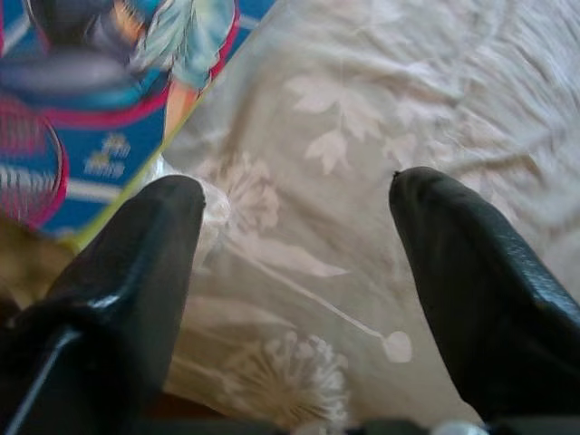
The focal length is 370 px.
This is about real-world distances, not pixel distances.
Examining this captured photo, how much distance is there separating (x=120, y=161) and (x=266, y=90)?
0.310 ft

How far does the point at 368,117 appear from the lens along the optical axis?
0.233 meters

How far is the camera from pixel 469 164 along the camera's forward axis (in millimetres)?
269

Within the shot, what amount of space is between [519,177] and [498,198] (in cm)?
3.2

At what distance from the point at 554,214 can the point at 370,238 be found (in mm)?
188

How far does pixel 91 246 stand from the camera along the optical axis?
0.063 meters

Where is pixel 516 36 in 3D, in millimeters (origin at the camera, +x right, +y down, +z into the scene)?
(192, -151, 308)

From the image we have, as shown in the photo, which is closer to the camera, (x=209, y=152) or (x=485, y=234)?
(x=485, y=234)

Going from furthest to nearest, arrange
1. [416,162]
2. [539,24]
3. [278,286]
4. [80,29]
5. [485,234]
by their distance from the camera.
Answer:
[539,24]
[416,162]
[278,286]
[80,29]
[485,234]

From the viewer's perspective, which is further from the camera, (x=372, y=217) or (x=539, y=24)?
(x=539, y=24)

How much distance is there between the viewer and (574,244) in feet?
1.015

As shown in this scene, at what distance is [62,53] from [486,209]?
0.163 m

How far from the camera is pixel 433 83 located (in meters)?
0.261

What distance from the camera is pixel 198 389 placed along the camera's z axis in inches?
8.93

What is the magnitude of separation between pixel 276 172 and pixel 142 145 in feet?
0.259

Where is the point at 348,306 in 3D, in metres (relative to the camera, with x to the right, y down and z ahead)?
(0.035, 0.056, 0.220)

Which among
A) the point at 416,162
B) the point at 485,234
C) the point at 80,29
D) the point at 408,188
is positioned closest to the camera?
the point at 485,234

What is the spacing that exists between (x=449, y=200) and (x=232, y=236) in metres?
0.149

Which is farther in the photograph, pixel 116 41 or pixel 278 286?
pixel 278 286

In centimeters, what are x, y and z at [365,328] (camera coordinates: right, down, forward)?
(4.7, 7.1, 22.4)

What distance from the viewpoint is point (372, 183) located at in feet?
0.757

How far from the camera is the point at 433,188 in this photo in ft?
0.266

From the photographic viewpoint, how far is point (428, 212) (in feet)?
0.266
